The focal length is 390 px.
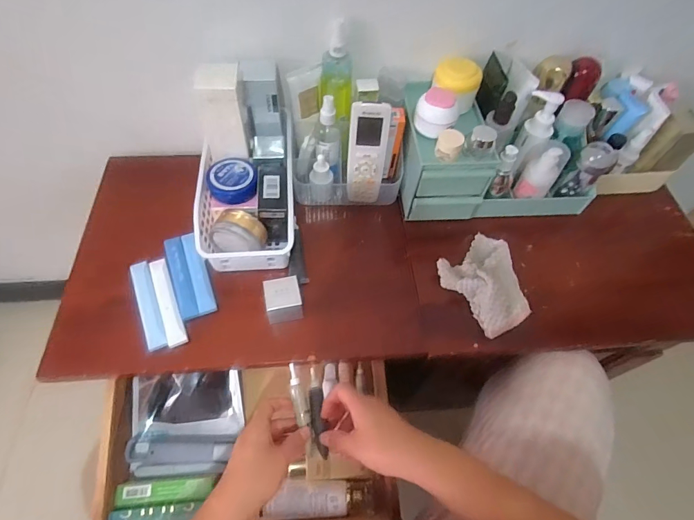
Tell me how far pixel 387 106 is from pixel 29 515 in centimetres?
101.3

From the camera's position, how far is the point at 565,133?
583mm

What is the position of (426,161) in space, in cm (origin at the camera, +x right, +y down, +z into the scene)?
(10.3, -12.7, 50.9)

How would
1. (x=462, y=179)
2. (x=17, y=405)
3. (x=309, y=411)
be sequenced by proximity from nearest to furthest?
(x=309, y=411)
(x=462, y=179)
(x=17, y=405)

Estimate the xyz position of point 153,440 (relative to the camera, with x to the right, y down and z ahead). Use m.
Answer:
(-0.257, 0.240, 0.525)

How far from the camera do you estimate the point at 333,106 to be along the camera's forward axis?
1.776ft

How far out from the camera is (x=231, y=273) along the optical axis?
1.764ft

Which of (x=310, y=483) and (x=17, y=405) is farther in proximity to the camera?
(x=17, y=405)

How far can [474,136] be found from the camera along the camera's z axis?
0.50 meters

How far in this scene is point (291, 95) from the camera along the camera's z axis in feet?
1.84

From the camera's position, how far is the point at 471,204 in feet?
1.90

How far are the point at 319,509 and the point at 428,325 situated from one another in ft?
0.89

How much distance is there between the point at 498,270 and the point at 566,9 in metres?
0.47

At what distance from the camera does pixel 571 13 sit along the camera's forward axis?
0.64 m

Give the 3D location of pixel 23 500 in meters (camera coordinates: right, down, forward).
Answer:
(-0.651, 0.483, 0.792)

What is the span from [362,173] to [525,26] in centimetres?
43.7

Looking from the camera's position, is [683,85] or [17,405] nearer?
[683,85]

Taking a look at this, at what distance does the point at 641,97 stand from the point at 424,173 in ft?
1.18

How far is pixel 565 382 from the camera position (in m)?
0.49

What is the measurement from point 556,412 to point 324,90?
0.52 metres

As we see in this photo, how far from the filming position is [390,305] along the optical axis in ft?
1.72

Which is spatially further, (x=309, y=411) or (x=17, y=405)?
(x=17, y=405)

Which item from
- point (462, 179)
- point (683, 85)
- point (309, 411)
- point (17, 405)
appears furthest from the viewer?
point (17, 405)
